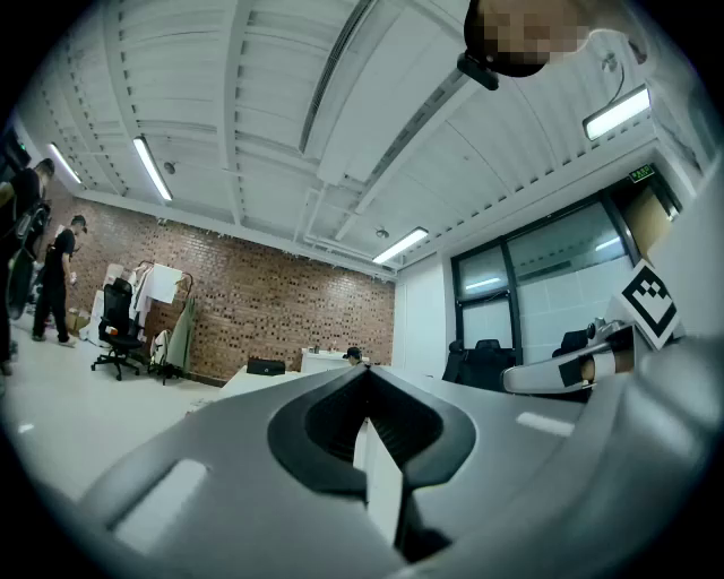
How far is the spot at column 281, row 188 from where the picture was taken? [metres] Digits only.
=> 2.045
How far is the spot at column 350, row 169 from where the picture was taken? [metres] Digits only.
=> 1.432
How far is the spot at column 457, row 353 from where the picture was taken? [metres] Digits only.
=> 1.917
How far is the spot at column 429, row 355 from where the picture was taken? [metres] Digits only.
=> 2.535
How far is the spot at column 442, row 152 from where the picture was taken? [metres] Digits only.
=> 1.404
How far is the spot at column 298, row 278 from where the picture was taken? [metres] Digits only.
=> 2.863
